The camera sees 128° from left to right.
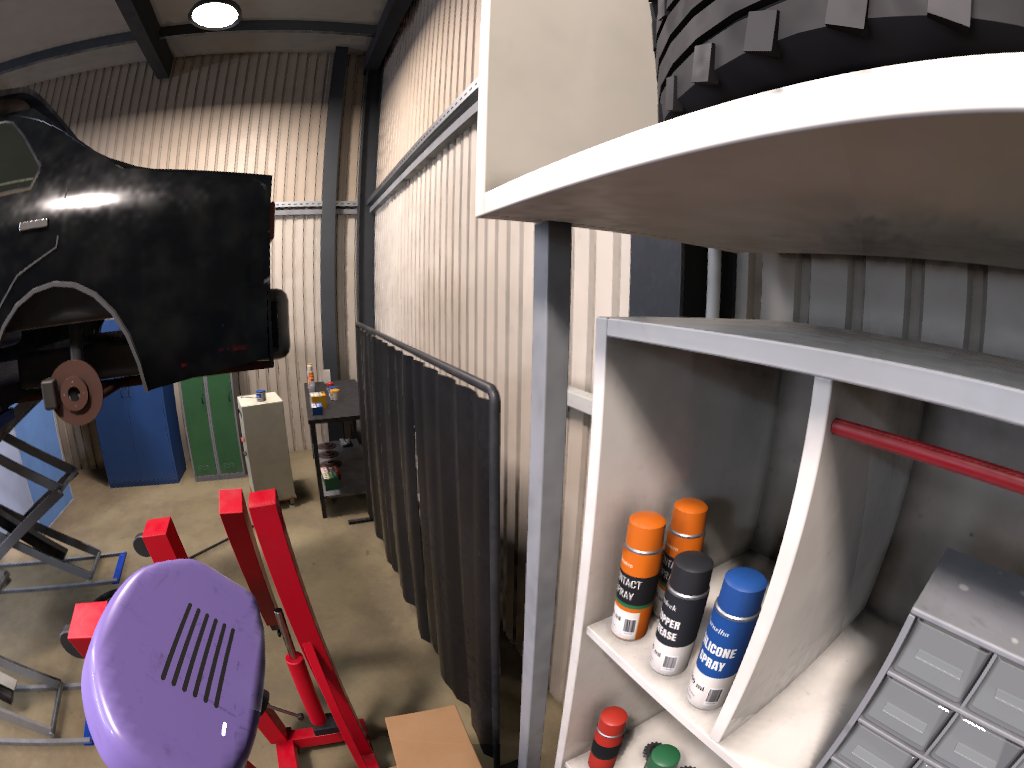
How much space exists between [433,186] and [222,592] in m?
3.01

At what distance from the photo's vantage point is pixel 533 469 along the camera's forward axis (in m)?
0.68

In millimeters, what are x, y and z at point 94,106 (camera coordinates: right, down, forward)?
(-4992, -3318, 3111)

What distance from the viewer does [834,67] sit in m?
0.16

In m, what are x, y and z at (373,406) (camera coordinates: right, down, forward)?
(-0.862, 0.140, 2.768)

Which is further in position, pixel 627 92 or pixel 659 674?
pixel 627 92

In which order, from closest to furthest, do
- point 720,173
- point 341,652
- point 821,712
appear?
point 720,173, point 821,712, point 341,652

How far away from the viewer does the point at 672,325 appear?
19.38 inches

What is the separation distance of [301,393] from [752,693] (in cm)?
547.7

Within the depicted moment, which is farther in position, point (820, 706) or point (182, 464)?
point (182, 464)

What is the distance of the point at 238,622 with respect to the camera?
29.3 centimetres

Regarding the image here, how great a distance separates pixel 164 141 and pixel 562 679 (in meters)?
6.26

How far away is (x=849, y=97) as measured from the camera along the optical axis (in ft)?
0.50

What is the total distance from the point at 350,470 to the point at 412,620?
6.886ft

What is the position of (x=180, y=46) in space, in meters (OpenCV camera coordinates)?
(-3.827, -3.897, 3.276)

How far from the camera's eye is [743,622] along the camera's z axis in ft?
1.47

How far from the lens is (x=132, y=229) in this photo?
1161mm

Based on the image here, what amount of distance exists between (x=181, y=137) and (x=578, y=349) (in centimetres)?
538.7

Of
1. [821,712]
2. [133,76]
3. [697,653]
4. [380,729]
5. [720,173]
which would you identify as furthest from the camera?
[133,76]

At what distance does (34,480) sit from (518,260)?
344.6cm

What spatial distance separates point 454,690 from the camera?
5.952 ft

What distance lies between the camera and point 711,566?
53.6 cm

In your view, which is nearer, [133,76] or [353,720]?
[353,720]
